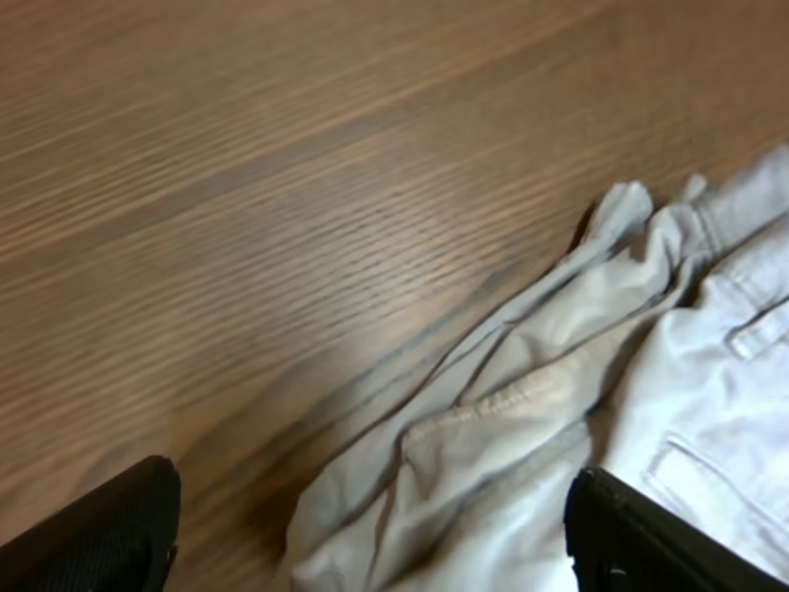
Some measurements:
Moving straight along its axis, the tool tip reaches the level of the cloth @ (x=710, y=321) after 5 inches.
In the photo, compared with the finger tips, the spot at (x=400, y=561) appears lower.
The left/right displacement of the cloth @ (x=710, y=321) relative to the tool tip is 6 inches to the right.
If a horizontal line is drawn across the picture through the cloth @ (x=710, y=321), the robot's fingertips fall below it.
